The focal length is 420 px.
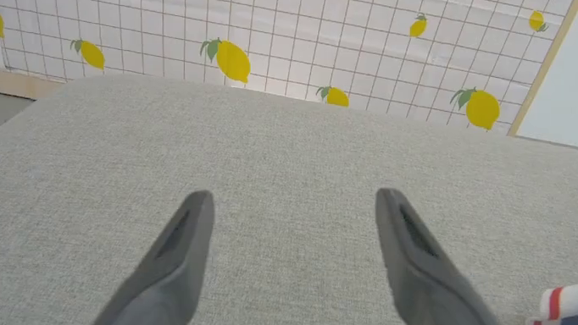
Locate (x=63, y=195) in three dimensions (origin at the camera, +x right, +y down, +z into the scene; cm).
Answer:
(-15.0, 2.2, 26.9)

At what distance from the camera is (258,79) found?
3.153 ft

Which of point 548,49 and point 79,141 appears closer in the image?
point 79,141

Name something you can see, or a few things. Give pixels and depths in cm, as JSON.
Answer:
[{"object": "lemon-printed panel", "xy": [245, 10], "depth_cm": 88.6}]

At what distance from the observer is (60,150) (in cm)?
31.7

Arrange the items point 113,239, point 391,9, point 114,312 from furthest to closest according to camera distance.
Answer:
point 391,9 > point 113,239 > point 114,312

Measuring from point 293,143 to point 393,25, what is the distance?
0.623 m

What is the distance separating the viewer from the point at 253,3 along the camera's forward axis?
878 millimetres

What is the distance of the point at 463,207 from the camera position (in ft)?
1.023

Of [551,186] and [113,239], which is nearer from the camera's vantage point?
[113,239]

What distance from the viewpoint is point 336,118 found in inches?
16.95

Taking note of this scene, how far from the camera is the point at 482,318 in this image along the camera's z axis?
0.222 feet

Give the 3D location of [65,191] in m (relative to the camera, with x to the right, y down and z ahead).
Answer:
(-0.151, 0.019, 0.274)

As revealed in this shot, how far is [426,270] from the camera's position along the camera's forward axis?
3.07 inches

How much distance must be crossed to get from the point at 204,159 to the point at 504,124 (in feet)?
2.834

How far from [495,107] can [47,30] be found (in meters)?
1.046

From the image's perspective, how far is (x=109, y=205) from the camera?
0.265m

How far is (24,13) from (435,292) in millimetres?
1117
